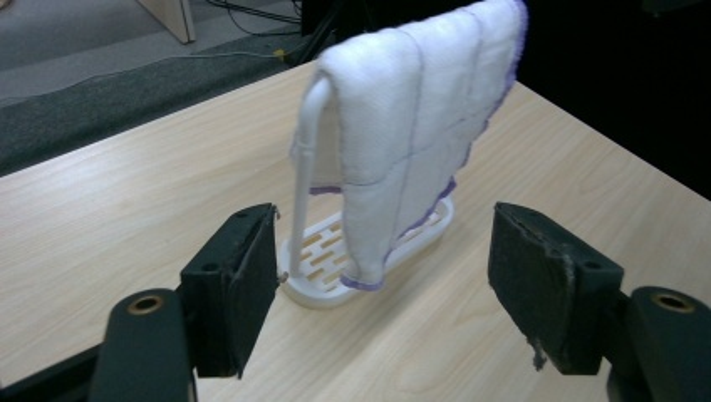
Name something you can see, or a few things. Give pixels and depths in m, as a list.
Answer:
- cloth [411, 126]: 0.163 m

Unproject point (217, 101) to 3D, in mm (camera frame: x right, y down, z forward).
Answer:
(-152, -110, 399)

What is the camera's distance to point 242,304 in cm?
7.4

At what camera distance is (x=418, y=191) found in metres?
0.215

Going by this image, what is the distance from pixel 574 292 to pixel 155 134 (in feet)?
1.261

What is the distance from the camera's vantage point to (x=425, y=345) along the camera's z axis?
10.79 inches

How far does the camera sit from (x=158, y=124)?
36.6 centimetres

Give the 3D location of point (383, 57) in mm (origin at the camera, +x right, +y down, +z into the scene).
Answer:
(10, -54, 136)

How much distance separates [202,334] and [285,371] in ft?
0.666

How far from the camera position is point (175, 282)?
273 mm

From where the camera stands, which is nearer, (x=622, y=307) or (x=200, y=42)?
(x=622, y=307)

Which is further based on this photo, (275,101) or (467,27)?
(275,101)

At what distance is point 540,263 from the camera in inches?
2.98

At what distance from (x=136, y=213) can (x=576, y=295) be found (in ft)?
1.064

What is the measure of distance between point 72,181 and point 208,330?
32.7cm

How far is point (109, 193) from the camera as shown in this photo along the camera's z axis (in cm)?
30.9

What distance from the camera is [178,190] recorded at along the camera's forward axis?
32.2 cm
